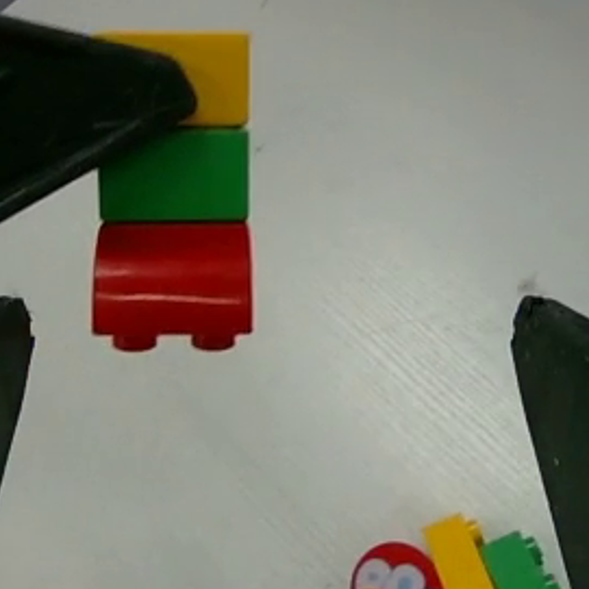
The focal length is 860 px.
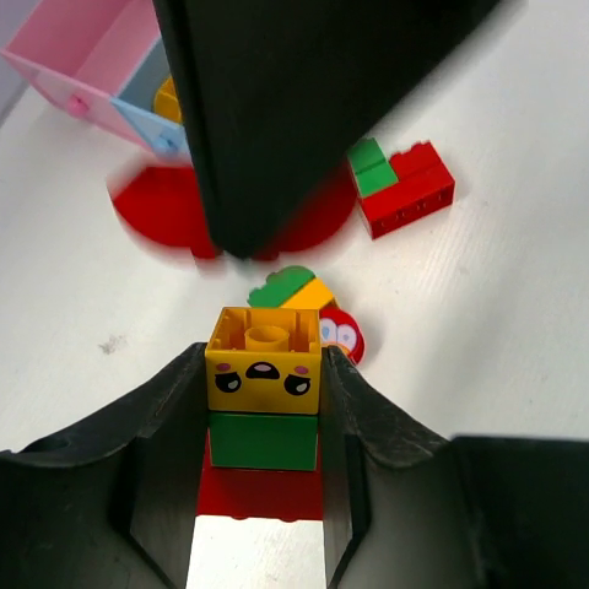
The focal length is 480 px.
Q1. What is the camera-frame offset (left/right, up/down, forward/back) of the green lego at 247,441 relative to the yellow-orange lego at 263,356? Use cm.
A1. left by 0.5 centimetres, then down by 2.6 centimetres, then forward by 0.9 centimetres

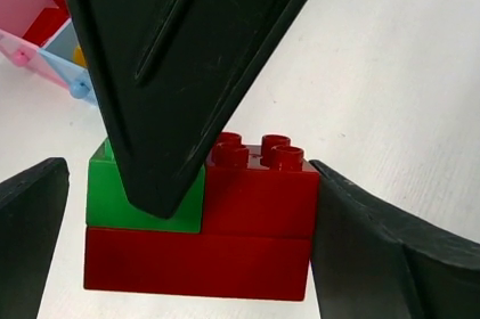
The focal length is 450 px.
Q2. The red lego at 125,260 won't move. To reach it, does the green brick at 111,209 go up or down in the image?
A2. down

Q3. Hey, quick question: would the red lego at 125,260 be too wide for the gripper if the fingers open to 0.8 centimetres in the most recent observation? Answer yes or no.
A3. yes

